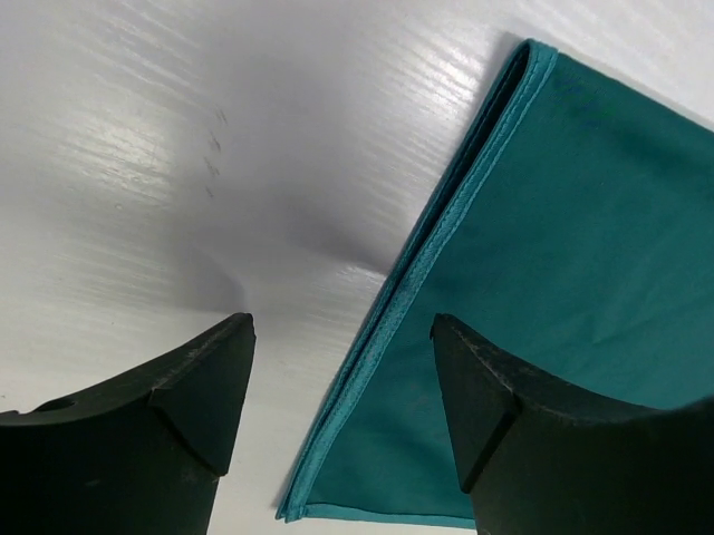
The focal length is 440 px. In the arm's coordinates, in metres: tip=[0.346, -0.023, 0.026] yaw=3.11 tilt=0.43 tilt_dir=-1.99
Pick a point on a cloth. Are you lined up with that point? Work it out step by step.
Cloth: pixel (563, 233)
Where the gripper would land: (338, 301)
Offset right in the picture ≈ 0.085 m
Offset up in the picture ≈ 0.021 m
Picture right, in the arm's axes = (cos(yaw), sin(yaw)) = (cos(3.11), sin(3.11)) = (-1.000, 0.032)
Picture up, in the arm's axes = (-sin(yaw), cos(yaw)) = (-0.032, -1.000)
Move = offset right × picture right + offset up × picture up = 0.085 × (-1.000, 0.032) + 0.021 × (-0.032, -1.000) = (-0.086, -0.018) m
Target = tip + move = (0.346, -0.023) + (-0.086, -0.018) = (0.260, -0.041) m
Length of the move = √((-0.086)² + (-0.018)²) = 0.088 m
Lined up (within 0.02 m)? 0.088 ≥ 0.02, so no
